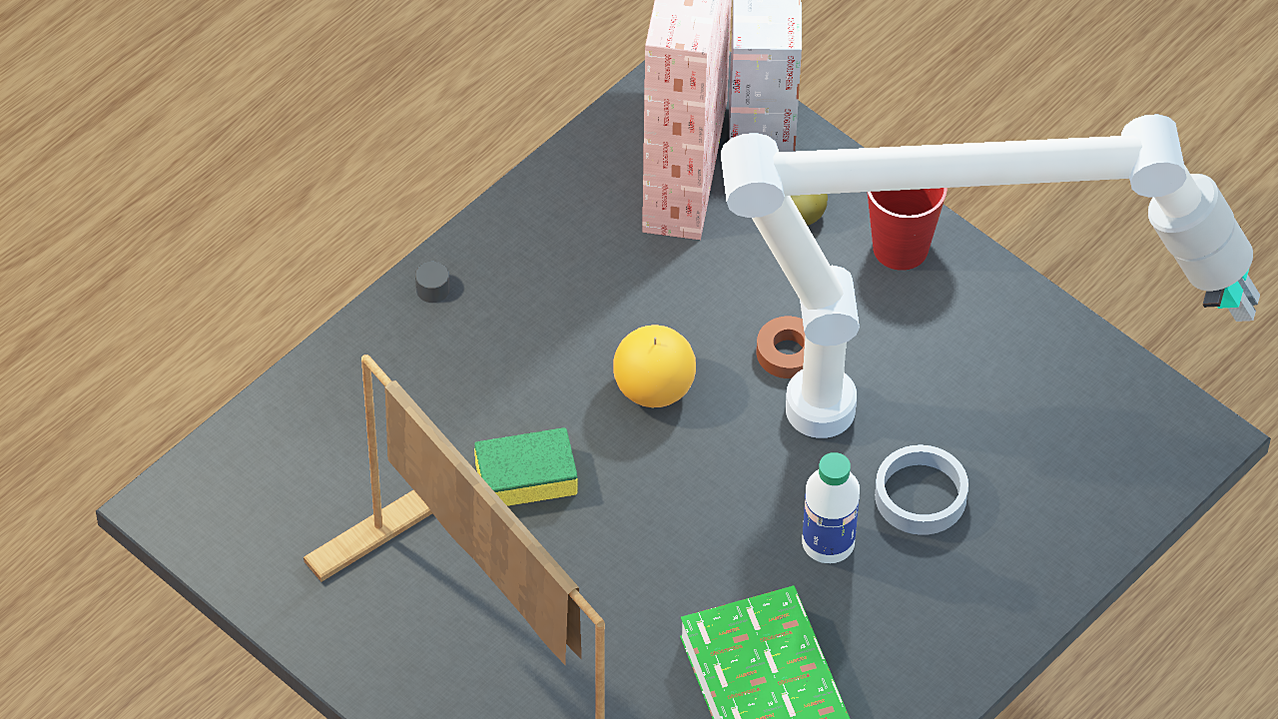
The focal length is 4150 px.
- How about the roll of tape located at [929, 459], does it exceed 0.07 meters across? Yes or no?
- yes
